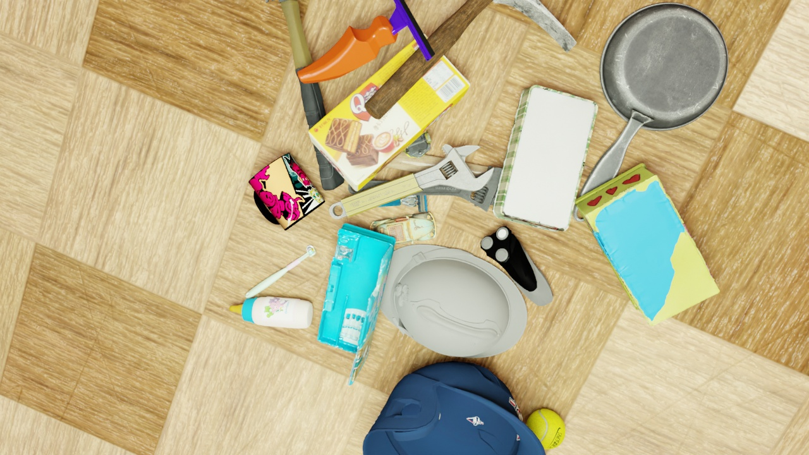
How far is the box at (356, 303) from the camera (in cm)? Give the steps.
Opposite edges: (385, 235), (349, 384)
Actual size ≈ 24.6 cm
Size in the image = sqrt((385 - 349)^2 + (384 - 235)^2) = 153 px
Focal length ≈ 580 px
Depth = focal length * actual size / size in the image = 580 * 24.6 / 153 = 93.3 cm
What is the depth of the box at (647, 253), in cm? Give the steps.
Opposite edges: (610, 180), (685, 310)
Actual size ≈ 23.0 cm
Size in the image = sqrt((685 - 610)^2 + (310 - 180)^2) = 150 px
Depth = focal length * actual size / size in the image = 580 * 23.0 / 150 = 88.9 cm
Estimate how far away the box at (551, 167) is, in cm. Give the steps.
Opposite edges: (563, 91), (530, 225)
Actual size ≈ 20.9 cm
Size in the image = sqrt((563 - 530)^2 + (225 - 91)^2) = 138 px
Depth = focal length * actual size / size in the image = 580 * 20.9 / 138 = 87.8 cm
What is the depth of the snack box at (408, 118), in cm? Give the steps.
Opposite edges: (330, 163), (446, 57)
Actual size ≈ 23.6 cm
Size in the image = sqrt((446 - 330)^2 + (163 - 57)^2) = 157 px
Depth = focal length * actual size / size in the image = 580 * 23.6 / 157 = 87.2 cm
